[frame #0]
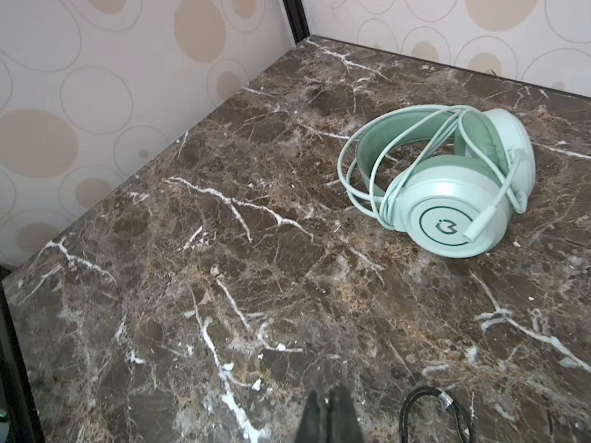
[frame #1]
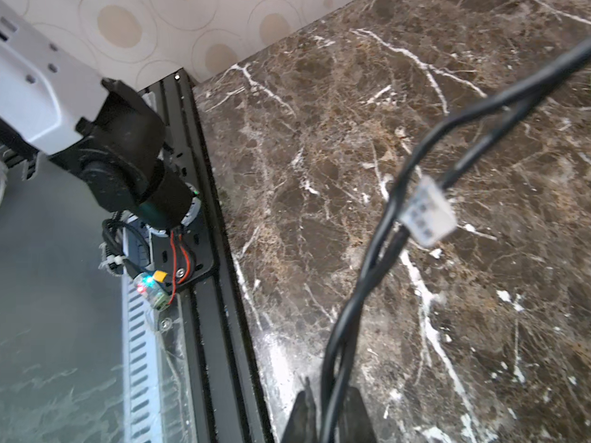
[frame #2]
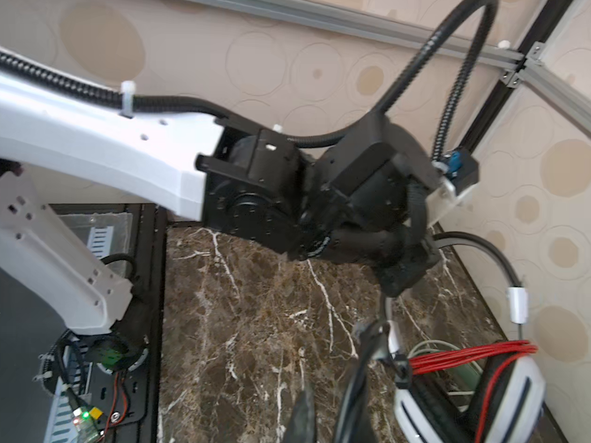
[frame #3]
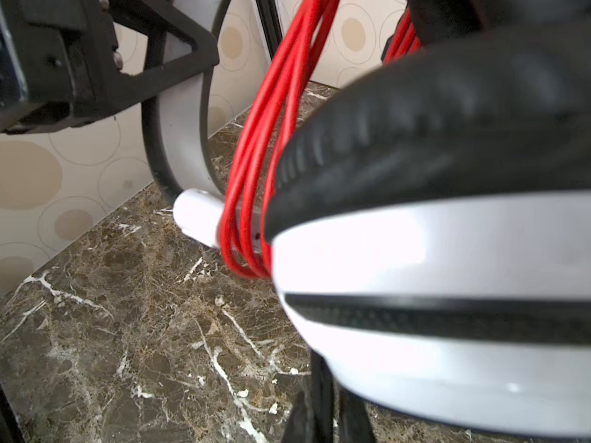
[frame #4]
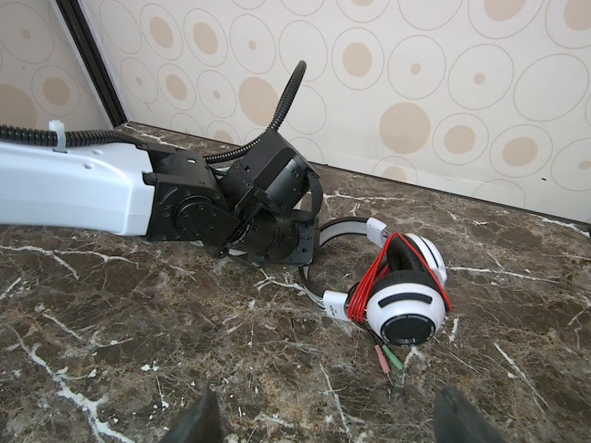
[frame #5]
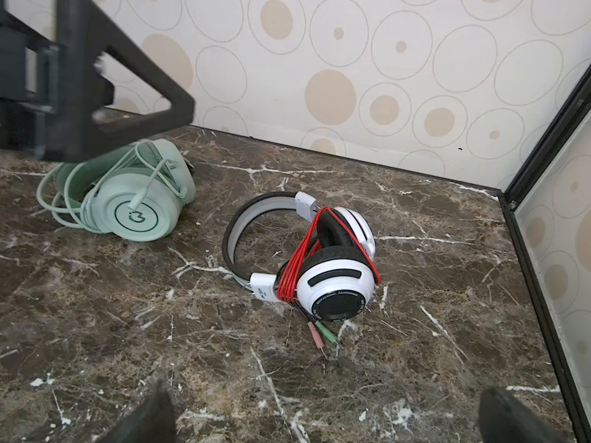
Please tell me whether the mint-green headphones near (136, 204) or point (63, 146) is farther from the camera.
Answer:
The mint-green headphones near (136, 204)
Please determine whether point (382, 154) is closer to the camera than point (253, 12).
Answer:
No
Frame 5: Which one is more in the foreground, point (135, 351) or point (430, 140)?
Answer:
Point (135, 351)
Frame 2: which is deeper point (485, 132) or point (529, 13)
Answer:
Point (485, 132)
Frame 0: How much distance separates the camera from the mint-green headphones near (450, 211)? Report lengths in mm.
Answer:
269 mm
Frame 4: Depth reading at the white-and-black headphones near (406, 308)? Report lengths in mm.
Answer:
351 mm
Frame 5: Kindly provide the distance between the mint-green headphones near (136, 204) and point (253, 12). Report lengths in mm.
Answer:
370 mm
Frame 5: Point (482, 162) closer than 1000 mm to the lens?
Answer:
Yes
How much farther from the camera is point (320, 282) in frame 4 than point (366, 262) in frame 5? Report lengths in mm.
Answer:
118 mm
